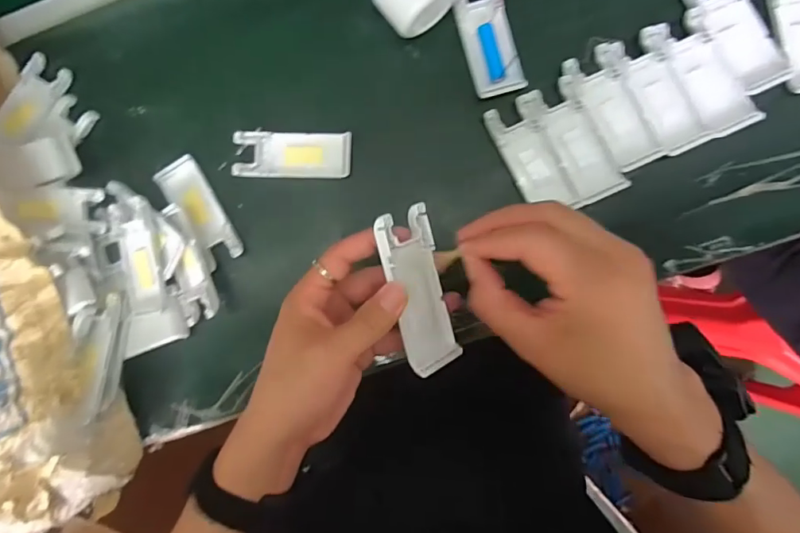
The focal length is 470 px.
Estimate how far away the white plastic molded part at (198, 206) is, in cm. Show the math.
Opposite edges: (172, 162), (236, 258)
Real size ≈ 10.4 cm
Size in pixels = √((236 − 172)² + (258 − 162)²) = 115 px
Depth = focal length × real size ÷ size in pixels = 470 × 10.4 ÷ 115 = 42.5 cm
